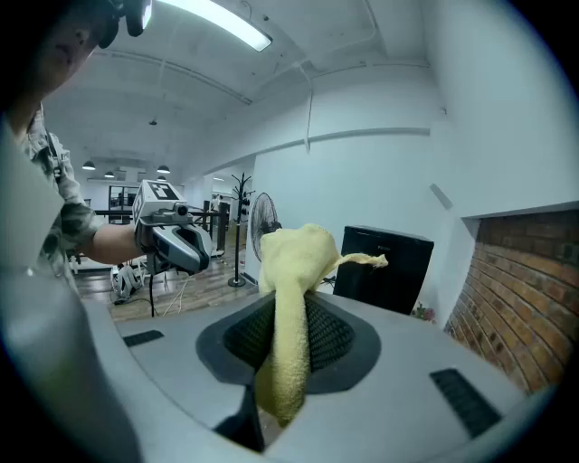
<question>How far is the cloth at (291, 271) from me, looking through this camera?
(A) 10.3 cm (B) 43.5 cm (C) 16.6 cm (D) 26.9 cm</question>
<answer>(A)</answer>
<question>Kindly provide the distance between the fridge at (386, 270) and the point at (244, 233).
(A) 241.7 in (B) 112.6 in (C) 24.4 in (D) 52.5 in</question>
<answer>(B)</answer>
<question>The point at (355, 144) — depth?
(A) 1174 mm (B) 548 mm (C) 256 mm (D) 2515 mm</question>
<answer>(A)</answer>
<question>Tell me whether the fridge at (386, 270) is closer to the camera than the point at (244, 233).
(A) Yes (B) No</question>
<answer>(A)</answer>
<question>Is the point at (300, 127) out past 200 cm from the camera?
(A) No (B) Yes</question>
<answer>(A)</answer>
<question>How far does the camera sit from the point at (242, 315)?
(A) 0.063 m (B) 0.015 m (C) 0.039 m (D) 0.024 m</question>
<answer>(A)</answer>
